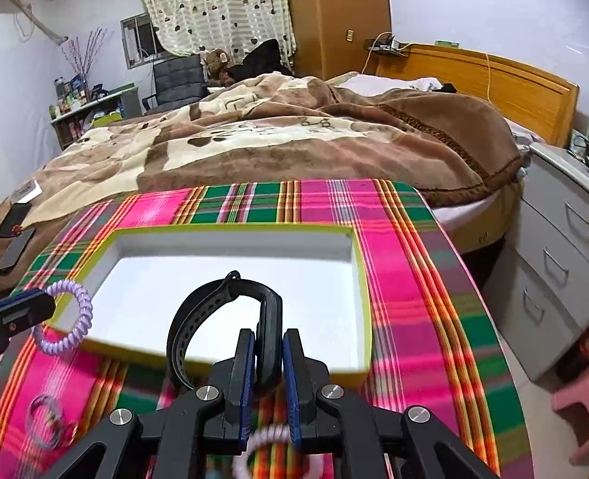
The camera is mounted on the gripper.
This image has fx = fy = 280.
1. Could you estimate how much farther the spot at 163,72 is from the camera than the spot at 408,316?
Depth difference is 1.763 metres.
2. Could you estimate how much farther the spot at 479,268 is from the camera than the spot at 204,253?
Depth difference is 0.483 metres.
3. Could you estimate how much farther the spot at 307,348 is from the camera than the spot at 192,328?
Depth difference is 0.075 metres.
4. What depth does the camera see the spot at 432,88 at?
1.178 metres, roughly.
5. Please estimate how far the spot at 408,316 lies from the spot at 204,253.
0.217 metres or so.
6. In the actual world, the spot at 307,348 is how far from the spot at 479,268?
0.833 metres or so.
7. Between the spot at 192,328 and the spot at 163,72, what's the distance?
Approximately 2.656 metres.
